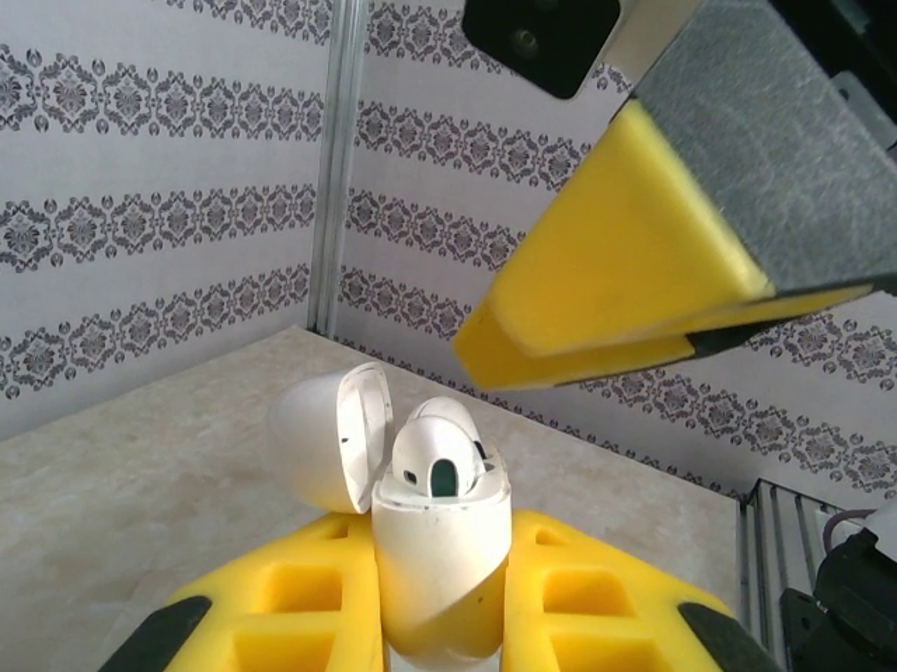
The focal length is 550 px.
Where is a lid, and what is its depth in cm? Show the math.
Position in the image: (331, 419)
Edge pixels: (328, 374), (334, 512)
Apparent size = sqrt((334 - 328)**2 + (512 - 374)**2) = 138 px
Real size ~ 2.0 cm
Distance from the camera = focal length * real size / apparent size = 550 * 2.0 / 138 = 8.0 cm
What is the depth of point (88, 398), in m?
0.648
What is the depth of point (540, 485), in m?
0.647
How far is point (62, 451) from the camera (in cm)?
56.1
